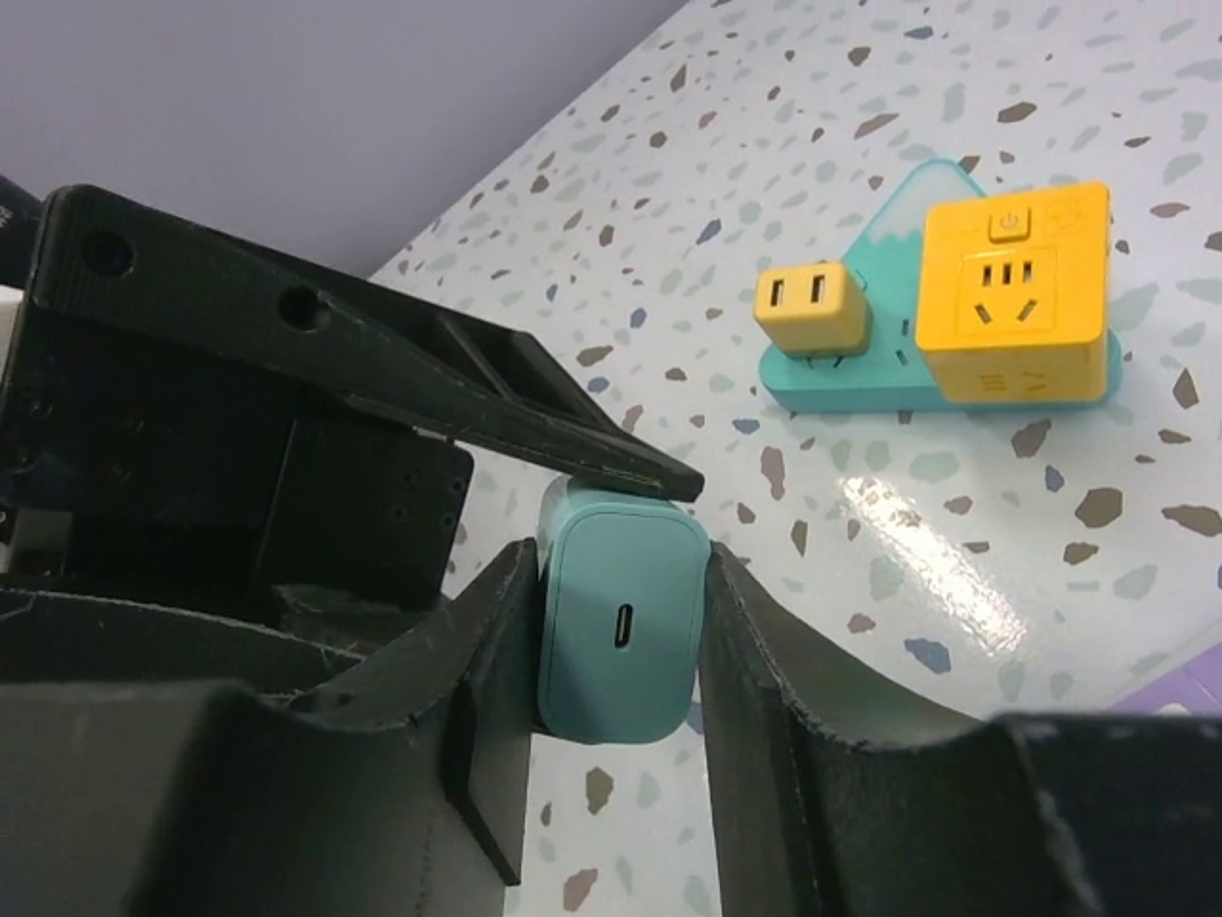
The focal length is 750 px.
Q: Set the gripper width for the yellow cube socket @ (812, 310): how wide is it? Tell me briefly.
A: The yellow cube socket @ (812, 310): about 1.9in.
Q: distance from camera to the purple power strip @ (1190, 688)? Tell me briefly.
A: 8.8in or so.
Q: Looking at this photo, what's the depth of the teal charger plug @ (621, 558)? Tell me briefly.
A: Approximately 5.0in.
